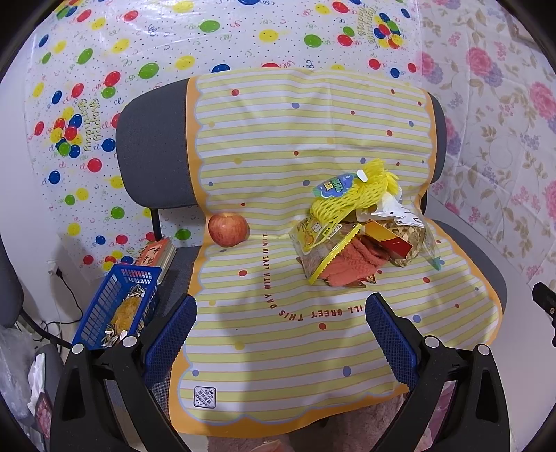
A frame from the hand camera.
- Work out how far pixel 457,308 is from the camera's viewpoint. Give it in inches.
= 10.2
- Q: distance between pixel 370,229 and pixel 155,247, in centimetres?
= 40.8
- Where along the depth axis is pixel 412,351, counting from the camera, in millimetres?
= 60
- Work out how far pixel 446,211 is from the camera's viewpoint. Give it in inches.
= 24.8
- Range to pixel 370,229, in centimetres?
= 26.9
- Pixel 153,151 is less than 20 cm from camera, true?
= no
